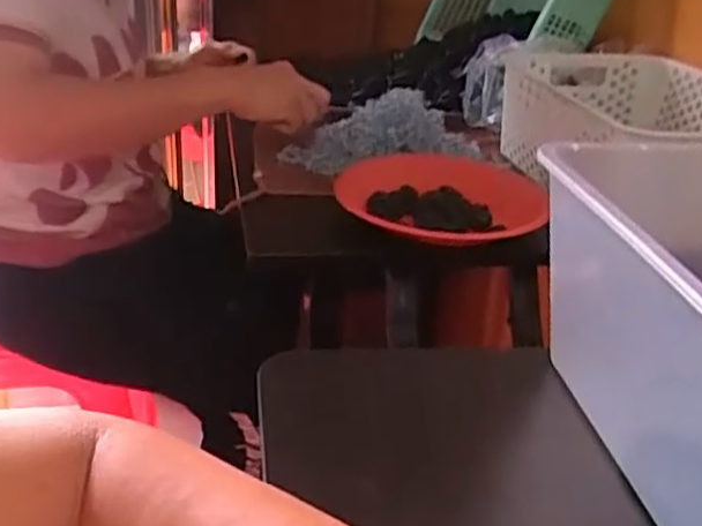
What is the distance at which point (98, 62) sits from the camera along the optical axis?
0.894 metres

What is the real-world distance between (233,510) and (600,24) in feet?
3.180

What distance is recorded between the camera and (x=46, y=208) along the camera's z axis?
36.44 inches

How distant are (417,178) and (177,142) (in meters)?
0.593

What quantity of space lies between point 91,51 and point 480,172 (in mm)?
463

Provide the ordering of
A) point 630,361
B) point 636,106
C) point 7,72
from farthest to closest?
point 636,106 > point 7,72 > point 630,361

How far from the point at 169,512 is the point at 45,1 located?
0.720m

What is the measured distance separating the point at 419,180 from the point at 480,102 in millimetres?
237

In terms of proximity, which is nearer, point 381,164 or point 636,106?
point 381,164

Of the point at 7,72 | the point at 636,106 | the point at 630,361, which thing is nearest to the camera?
the point at 630,361

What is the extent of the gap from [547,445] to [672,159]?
21.0cm

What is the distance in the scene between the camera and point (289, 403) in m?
0.523

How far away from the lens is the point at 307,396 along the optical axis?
1.727ft

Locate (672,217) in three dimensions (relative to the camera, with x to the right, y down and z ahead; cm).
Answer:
(24.8, -3.6, 62.5)

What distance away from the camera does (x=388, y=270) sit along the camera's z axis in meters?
0.798

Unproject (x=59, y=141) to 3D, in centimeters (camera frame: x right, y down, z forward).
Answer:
(-30.8, -12.9, 79.6)

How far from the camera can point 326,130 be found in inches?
36.13

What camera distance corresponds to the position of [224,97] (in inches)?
31.74

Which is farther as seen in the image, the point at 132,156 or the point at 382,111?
the point at 132,156

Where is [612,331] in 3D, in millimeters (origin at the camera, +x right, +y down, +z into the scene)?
(165, 43, 510)

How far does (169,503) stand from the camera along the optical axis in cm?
25.9

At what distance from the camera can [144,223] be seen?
3.265 ft

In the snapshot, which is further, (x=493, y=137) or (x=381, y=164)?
(x=493, y=137)
